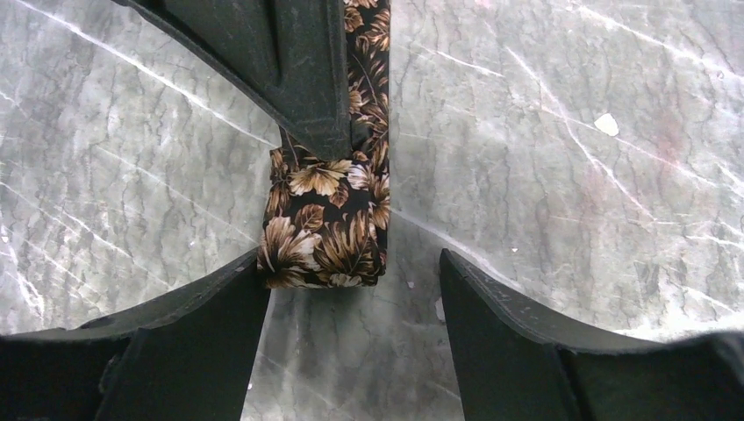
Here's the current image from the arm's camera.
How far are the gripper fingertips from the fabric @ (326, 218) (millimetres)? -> 30 mm
